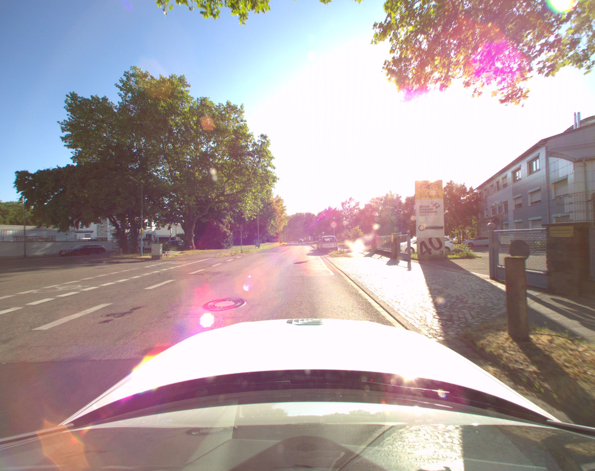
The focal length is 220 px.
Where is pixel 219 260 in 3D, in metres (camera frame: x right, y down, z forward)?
(-5.99, 1.87, 16.16)

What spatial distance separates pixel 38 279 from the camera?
367 inches

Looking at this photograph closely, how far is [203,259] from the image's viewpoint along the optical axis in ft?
54.6

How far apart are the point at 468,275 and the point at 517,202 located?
102 feet

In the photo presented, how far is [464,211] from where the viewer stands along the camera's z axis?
42170mm

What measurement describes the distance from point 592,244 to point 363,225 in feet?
157

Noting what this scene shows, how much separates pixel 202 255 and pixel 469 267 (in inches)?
849

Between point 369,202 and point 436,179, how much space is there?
131 ft

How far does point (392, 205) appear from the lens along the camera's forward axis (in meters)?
48.6

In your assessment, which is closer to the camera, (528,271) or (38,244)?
(528,271)

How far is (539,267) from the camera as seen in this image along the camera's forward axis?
571 centimetres

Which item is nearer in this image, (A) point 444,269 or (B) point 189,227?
(A) point 444,269

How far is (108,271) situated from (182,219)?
66.0ft

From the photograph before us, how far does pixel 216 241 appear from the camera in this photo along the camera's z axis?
34862 mm

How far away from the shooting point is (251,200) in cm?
3093

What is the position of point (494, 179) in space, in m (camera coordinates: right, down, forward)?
(30.62, -8.62, 35.42)

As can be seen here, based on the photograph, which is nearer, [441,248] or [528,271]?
[528,271]

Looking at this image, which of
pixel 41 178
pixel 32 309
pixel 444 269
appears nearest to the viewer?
pixel 32 309

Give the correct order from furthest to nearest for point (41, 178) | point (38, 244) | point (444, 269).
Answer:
point (38, 244), point (41, 178), point (444, 269)

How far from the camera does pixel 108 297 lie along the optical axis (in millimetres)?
6038

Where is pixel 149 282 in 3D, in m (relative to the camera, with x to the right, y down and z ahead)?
(-5.51, 1.73, 8.07)

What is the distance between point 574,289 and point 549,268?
0.61 m

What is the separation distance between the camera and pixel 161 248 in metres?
19.4
